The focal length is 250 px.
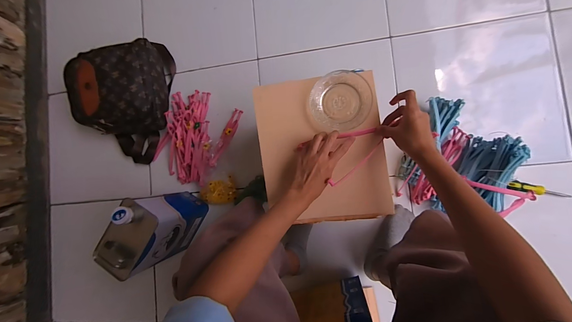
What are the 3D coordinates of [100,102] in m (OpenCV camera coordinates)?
(-0.513, -0.160, 0.690)

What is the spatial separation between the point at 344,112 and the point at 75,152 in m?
0.964

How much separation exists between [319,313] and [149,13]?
1.016m

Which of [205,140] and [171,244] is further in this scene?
[205,140]

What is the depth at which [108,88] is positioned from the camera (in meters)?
0.680

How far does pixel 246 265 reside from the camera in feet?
1.054

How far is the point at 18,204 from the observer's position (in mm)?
768

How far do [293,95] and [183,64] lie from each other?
1.649 ft

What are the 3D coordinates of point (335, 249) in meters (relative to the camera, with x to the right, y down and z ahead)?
(0.138, 0.249, 0.704)

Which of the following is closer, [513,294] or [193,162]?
[513,294]

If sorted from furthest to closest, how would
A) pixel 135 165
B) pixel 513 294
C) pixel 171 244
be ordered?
pixel 135 165 > pixel 171 244 > pixel 513 294

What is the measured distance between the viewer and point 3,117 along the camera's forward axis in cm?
76.2

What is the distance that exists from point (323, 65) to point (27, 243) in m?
1.069

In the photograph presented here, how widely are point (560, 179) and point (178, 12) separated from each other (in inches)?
47.07

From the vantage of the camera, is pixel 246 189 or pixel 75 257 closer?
pixel 246 189

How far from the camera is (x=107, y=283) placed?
2.950 ft

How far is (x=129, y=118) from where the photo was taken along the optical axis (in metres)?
0.714

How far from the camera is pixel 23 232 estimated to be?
0.768m

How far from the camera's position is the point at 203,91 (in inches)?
30.87

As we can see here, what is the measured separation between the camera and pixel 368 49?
731 mm

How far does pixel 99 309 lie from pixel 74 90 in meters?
0.747

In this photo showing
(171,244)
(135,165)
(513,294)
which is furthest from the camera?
(135,165)

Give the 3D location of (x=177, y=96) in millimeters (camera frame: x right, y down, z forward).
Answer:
(-346, -208, 798)
